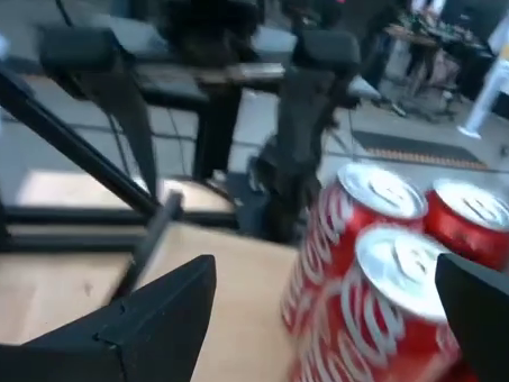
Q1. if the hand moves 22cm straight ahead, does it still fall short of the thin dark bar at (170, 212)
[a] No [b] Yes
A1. a

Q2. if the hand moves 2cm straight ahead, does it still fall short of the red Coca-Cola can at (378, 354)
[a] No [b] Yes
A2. a

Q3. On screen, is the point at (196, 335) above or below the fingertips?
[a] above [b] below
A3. b

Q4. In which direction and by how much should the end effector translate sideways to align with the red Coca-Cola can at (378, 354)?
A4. 1.9cm right

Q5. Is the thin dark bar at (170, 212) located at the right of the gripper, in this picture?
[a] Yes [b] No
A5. b

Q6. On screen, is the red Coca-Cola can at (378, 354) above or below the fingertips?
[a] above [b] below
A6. b

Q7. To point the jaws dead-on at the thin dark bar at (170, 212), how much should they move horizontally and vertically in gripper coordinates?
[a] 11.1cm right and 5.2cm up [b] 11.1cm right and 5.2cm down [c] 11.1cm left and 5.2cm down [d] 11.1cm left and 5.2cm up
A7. c

